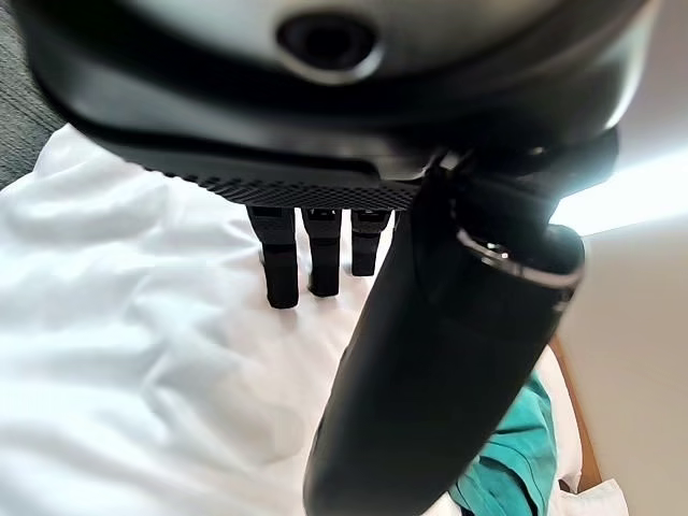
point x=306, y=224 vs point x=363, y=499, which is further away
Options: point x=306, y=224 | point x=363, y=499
point x=306, y=224
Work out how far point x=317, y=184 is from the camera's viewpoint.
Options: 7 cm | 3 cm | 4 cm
7 cm
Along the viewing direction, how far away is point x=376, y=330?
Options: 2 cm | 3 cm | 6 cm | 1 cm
6 cm
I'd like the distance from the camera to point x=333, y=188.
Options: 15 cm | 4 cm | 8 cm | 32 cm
8 cm
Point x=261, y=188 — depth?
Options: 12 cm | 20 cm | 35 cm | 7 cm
7 cm
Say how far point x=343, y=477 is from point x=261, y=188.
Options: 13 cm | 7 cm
7 cm
